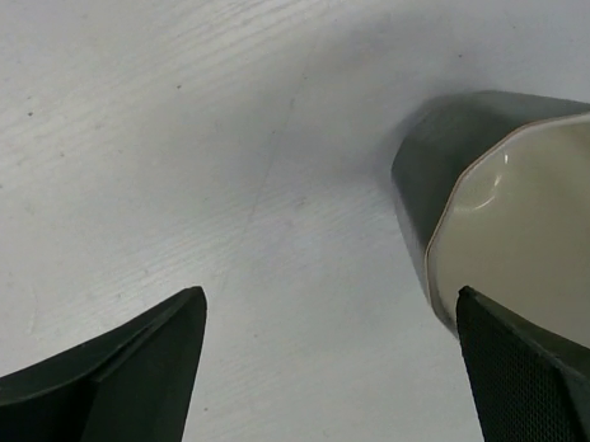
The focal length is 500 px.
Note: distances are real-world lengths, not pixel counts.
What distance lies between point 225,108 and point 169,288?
98 millimetres

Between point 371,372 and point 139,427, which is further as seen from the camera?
point 371,372

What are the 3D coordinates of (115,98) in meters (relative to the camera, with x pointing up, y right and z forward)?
(0.055, -0.081, 0.232)

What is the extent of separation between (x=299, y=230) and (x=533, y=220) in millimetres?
110

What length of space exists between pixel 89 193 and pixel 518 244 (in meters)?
0.20

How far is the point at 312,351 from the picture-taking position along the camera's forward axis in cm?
27.7

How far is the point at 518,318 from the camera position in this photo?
0.380 feet

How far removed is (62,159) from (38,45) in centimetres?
5.1

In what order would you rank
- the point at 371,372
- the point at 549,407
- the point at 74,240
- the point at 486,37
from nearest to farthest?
the point at 549,407 → the point at 486,37 → the point at 74,240 → the point at 371,372

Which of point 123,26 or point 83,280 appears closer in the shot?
point 123,26

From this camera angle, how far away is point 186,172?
0.24m

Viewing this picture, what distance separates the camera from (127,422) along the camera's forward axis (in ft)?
0.33

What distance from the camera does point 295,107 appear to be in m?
0.23

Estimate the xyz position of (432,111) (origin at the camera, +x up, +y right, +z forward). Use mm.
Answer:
(51, 65, 230)

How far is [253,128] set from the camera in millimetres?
235

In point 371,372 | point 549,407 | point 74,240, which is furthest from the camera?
point 371,372

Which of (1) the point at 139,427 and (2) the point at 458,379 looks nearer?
(1) the point at 139,427

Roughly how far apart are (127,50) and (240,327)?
0.15 metres

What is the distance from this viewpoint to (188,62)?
0.741 ft

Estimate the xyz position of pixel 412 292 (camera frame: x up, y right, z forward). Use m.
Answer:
(-0.038, 0.063, 0.264)

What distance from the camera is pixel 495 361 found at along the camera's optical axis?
117mm

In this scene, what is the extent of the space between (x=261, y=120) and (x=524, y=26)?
12.7 cm

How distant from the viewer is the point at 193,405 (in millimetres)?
290
